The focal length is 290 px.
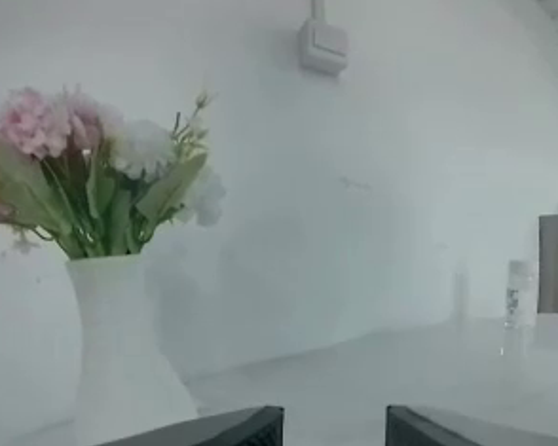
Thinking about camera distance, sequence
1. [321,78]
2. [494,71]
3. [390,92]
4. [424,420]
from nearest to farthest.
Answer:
[424,420] < [321,78] < [390,92] < [494,71]

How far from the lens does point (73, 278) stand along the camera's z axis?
0.184 meters

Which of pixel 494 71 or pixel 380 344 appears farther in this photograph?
pixel 494 71

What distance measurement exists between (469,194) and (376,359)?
0.571m

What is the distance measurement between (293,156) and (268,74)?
15.8 centimetres

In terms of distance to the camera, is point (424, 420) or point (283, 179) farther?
point (283, 179)

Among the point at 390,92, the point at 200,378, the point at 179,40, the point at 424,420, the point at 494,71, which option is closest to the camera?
the point at 424,420

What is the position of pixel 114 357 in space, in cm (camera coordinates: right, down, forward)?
(-12.0, 9.1, 18.3)

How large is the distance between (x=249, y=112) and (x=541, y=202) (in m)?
1.244

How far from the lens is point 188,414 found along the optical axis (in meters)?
0.217

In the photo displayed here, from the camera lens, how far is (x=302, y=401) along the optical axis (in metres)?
0.326

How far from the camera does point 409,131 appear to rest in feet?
2.061

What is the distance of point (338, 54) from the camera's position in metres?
0.517

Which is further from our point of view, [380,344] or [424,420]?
[380,344]

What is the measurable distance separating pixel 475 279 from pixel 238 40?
0.835 meters

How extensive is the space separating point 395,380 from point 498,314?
0.682 metres

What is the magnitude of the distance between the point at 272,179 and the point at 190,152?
296 mm

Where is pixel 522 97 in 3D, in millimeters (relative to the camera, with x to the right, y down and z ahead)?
(998, -584, 921)

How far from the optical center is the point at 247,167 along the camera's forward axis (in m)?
0.485

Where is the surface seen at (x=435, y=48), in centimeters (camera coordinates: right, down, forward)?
(42.4, -52.6, 70.0)

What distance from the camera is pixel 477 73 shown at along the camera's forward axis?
2.556 ft

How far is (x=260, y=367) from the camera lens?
0.440 m

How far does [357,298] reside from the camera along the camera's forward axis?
54.2 cm
